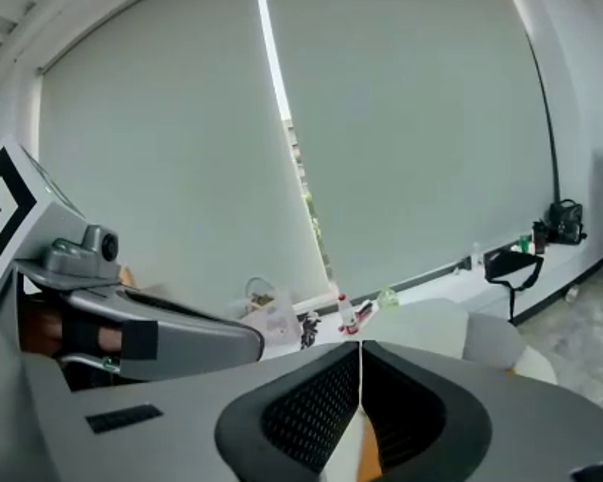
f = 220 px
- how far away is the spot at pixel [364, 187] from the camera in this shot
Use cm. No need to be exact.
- around 99 cm
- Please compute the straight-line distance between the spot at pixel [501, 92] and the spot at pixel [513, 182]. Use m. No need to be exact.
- around 0.57 m
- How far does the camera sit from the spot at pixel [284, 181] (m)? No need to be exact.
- around 1.08 m
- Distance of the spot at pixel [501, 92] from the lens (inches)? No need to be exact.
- around 31 in
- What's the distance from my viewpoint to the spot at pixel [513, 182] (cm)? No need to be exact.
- around 92 cm
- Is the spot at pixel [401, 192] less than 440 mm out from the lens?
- nope
